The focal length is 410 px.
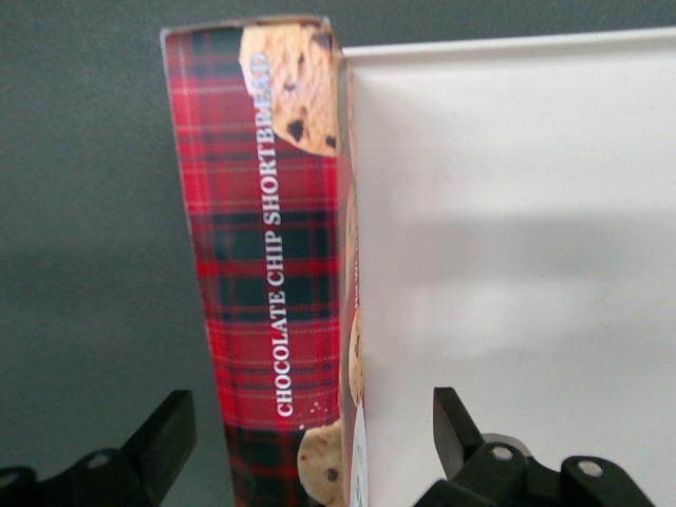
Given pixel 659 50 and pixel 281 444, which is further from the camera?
pixel 659 50

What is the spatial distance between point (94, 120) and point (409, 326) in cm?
17.2

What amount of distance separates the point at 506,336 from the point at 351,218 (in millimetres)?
108

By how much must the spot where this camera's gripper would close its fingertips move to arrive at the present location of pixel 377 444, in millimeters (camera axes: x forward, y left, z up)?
(55, -32, -46)

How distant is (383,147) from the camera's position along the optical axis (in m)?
0.178

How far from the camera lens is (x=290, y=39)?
0.286 feet

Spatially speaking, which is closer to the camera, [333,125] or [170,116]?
[333,125]

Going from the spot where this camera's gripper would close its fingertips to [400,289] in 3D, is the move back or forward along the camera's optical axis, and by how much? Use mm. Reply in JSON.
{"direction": "forward", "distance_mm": 31}

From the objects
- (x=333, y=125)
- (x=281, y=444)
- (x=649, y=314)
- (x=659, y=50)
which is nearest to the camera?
(x=333, y=125)

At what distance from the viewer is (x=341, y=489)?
0.120m

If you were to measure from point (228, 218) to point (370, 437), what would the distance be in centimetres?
16.5

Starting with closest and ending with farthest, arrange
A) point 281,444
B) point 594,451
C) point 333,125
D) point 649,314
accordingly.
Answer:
point 333,125, point 281,444, point 649,314, point 594,451

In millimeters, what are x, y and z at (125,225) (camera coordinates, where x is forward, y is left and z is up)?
(192, 102, 16)

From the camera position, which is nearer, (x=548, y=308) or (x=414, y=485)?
(x=548, y=308)

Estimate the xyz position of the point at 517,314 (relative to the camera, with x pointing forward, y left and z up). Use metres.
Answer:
(0.196, -0.084, -0.026)

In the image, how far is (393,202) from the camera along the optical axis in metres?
0.184

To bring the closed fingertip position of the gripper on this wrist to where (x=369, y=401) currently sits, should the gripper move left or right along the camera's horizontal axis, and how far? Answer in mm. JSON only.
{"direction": "right", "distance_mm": 27}

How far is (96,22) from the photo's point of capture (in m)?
0.170

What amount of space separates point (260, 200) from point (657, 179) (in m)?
0.178

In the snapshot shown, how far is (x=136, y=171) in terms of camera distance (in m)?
0.186

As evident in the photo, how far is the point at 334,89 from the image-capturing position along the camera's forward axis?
0.303 ft

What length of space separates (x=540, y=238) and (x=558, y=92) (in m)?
0.062

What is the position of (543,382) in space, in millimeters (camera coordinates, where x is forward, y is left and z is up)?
(205, -102, -62)

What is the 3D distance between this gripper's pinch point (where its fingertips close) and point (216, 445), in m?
0.096

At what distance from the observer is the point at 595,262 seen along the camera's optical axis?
0.615ft

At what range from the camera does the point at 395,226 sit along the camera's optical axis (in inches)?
7.35

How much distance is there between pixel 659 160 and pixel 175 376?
24.9 centimetres
